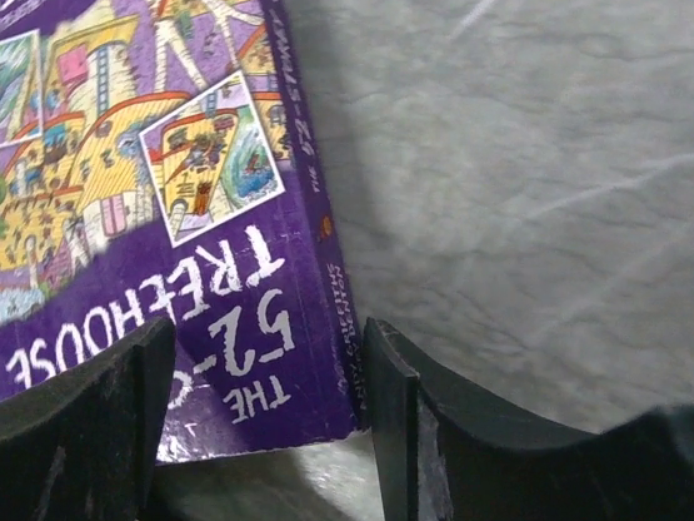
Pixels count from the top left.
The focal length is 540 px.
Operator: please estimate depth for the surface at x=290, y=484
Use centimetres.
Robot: From the lens, the surface at x=290, y=484 is about 16.3cm away.
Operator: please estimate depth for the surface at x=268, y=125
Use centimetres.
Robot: From the lens, the surface at x=268, y=125 is about 14.4cm away.
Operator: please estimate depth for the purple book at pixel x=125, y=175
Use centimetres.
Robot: From the lens, the purple book at pixel x=125, y=175 is about 15.9cm away.
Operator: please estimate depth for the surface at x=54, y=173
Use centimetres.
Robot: From the lens, the surface at x=54, y=173 is about 16.8cm away.
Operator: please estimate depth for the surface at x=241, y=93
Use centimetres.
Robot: From the lens, the surface at x=241, y=93 is about 14.7cm away.
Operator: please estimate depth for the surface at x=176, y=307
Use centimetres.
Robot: From the lens, the surface at x=176, y=307 is about 15.1cm away.
